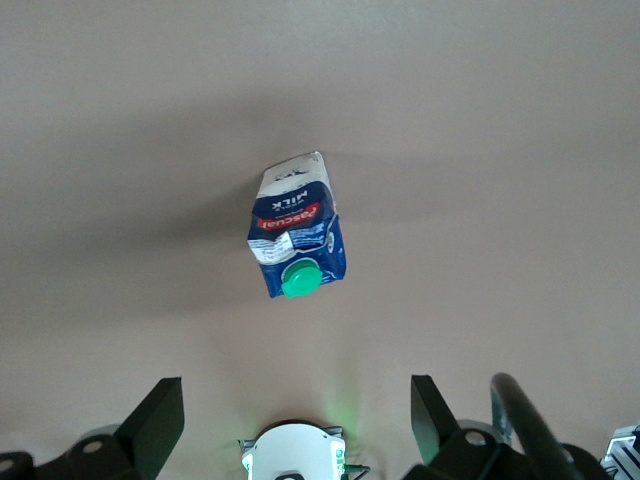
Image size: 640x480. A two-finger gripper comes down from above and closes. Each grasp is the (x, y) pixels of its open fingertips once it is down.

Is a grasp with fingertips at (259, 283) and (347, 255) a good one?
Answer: Yes

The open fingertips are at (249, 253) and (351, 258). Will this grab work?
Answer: Yes

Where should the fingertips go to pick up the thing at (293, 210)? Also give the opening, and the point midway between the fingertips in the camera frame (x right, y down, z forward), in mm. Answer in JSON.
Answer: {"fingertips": [[249, 259], [348, 235]], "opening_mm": 88, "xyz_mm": [-20, 5, 333]}

